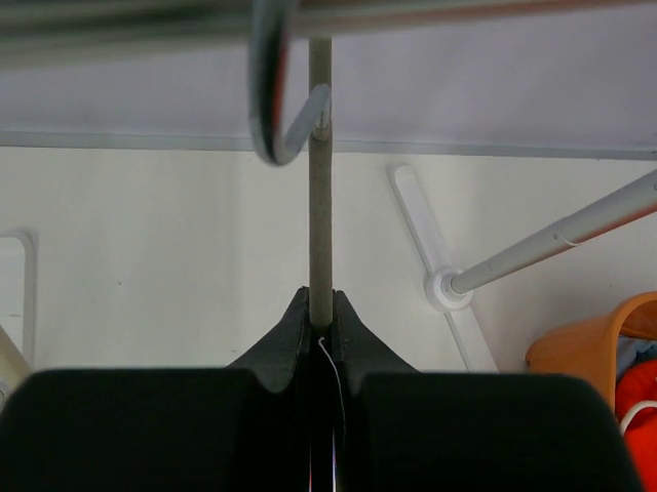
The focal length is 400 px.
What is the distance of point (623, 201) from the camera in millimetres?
238

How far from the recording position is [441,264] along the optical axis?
0.535 metres

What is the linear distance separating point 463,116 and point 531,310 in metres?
0.287

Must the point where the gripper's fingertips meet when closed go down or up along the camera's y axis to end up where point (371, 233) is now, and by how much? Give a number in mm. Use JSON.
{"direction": "up", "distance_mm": 42}

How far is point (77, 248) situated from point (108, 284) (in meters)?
0.062

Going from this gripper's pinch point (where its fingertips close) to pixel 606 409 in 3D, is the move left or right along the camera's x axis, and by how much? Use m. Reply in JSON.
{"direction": "right", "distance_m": 0.025}

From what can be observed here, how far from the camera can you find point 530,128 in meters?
0.599

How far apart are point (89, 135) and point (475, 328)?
58.0cm

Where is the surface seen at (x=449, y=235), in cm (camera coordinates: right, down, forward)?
(17.0, -2.1, 57.1)

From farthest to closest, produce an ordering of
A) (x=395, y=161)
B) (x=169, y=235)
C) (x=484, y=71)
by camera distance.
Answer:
(x=395, y=161)
(x=169, y=235)
(x=484, y=71)

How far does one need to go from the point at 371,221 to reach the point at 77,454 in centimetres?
53.8

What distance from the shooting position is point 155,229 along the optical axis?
1.690ft

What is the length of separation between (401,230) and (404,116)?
0.518 ft

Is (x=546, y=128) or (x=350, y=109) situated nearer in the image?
(x=350, y=109)

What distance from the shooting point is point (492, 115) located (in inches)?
22.13

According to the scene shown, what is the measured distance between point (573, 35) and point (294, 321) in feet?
1.609

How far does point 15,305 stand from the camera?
44.8cm

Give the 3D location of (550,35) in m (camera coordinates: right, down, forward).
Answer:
(0.238, -0.232, 0.427)

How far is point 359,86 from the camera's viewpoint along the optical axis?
490 millimetres

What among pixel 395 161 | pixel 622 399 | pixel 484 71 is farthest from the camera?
pixel 395 161

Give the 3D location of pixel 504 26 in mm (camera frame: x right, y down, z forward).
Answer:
(181, -232, 410)

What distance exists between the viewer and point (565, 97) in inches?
20.90

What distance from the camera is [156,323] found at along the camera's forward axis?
1.577ft

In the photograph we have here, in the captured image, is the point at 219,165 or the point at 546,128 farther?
the point at 546,128

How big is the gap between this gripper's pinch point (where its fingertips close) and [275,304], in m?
0.368

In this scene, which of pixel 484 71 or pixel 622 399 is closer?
pixel 622 399

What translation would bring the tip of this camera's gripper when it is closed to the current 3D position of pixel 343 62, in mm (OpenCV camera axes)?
(17, -232, 300)
